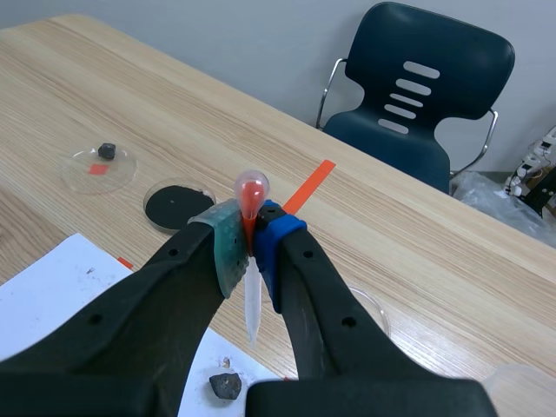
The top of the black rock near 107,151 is 2.1 cm above the table.
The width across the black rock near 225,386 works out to 2.6 cm.
